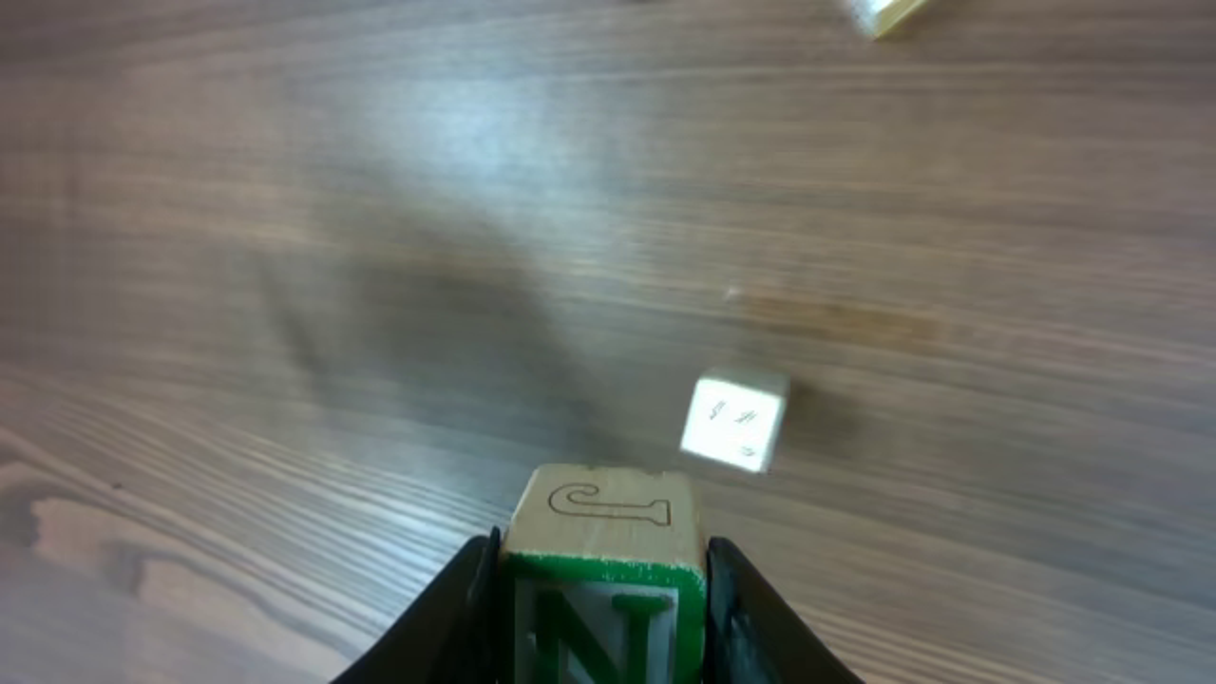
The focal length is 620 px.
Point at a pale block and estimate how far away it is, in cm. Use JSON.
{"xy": [736, 411], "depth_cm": 22.6}
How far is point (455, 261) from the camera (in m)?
0.332
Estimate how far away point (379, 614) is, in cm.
37.1
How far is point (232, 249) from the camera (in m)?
0.387
